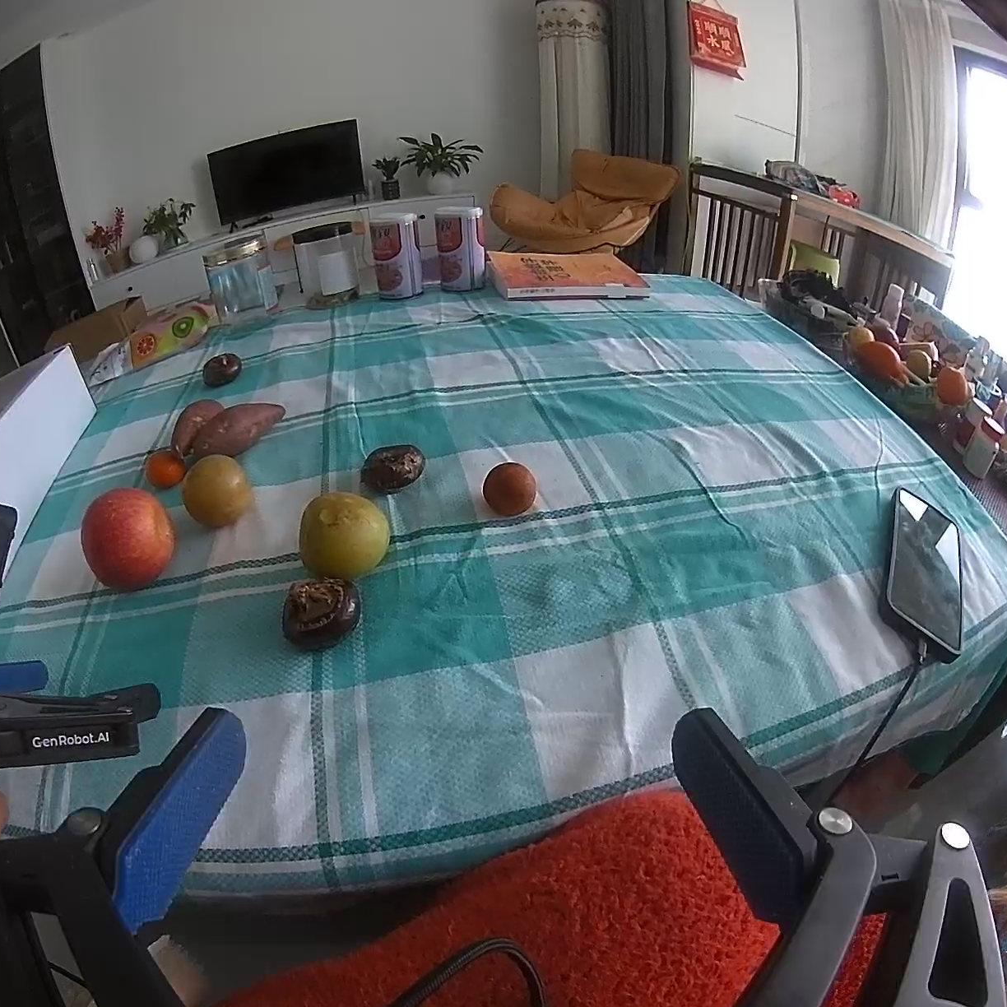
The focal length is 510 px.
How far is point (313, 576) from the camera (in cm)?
27.6
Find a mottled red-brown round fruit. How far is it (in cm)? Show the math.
Position in the image: (510, 484)
Opposite edges: (509, 462), (509, 515)
Span in the image = 515 − 462 = 53 px
Physical span ≈ 3.2 cm
Distance from the camera = focal length × physical span ÷ span in the image = 510 × 3.2 ÷ 53 = 30.8 cm
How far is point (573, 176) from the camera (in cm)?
193.0
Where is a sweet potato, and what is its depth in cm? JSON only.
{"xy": [240, 424], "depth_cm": 37.0}
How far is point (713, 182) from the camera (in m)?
1.639
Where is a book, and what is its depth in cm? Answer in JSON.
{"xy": [519, 276], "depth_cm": 59.5}
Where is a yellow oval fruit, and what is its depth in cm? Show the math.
Position in the image: (341, 532)
Opposite edges: (299, 532), (388, 539)
Span in the image = √((388 − 299)² + (539 − 532)²) = 89 px
Physical span ≈ 4.9 cm
Distance from the camera = focal length × physical span ÷ span in the image = 510 × 4.9 ÷ 89 = 28.1 cm
